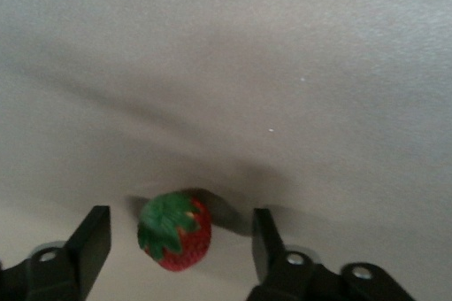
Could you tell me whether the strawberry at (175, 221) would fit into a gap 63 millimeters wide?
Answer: Yes.
